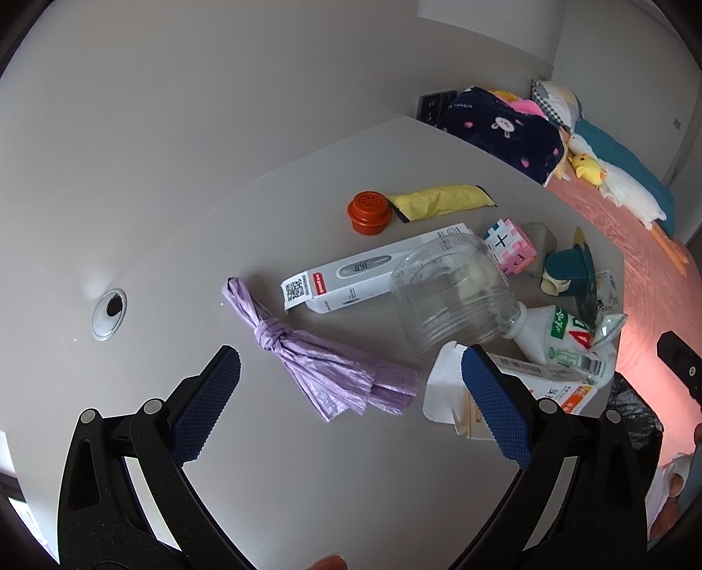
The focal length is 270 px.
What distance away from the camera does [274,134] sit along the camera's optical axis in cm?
29.6

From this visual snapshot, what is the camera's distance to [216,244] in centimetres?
26.0

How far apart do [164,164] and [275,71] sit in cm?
16.1

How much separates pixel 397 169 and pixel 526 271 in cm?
21.2

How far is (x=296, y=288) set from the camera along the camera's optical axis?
208 millimetres

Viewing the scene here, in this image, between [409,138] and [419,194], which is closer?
[419,194]

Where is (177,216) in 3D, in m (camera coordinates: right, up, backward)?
(-0.203, 0.073, -0.261)

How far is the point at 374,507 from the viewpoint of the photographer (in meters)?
0.135

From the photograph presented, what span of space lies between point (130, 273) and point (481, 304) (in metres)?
0.348

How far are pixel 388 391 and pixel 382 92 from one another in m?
0.441

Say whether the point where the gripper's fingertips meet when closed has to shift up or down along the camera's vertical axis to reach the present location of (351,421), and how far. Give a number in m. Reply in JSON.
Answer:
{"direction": "down", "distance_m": 0.065}

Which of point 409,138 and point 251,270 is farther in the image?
point 409,138

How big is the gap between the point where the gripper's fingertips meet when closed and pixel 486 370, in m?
0.066

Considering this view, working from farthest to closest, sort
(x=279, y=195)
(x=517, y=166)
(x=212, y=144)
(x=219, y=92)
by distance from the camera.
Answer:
(x=517, y=166) → (x=279, y=195) → (x=212, y=144) → (x=219, y=92)

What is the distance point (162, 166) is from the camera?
21.1cm

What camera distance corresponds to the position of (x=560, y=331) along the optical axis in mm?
182

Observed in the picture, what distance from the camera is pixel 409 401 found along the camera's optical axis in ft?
0.594

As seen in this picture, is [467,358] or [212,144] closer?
[467,358]

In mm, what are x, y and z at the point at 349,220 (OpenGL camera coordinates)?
(-3, 62, -282)

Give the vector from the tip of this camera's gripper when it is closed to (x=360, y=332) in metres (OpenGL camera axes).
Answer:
(0.007, -0.007, -0.082)

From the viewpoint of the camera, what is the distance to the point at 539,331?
0.174 metres

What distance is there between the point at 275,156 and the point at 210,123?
108 millimetres

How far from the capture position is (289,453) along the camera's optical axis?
15.7 centimetres

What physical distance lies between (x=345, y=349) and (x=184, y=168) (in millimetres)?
250

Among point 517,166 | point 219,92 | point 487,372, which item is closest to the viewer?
point 487,372

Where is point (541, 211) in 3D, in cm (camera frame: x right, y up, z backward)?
(27.3, 9.9, -31.3)

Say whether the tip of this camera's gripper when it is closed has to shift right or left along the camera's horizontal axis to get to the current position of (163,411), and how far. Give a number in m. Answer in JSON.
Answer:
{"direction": "left", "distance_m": 0.057}
